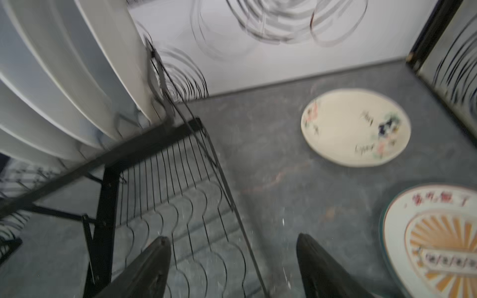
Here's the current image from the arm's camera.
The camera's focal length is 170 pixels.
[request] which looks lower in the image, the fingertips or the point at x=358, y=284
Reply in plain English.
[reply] In the image, the point at x=358, y=284 appears lower than the fingertips.
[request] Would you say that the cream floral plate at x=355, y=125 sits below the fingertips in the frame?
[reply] No.
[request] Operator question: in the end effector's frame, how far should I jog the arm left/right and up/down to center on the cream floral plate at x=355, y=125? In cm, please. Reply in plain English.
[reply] It's 27.6 cm to the right and 3.7 cm down in the gripper's frame.
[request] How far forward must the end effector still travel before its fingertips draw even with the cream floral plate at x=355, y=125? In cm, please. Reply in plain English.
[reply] 28.7 cm more.
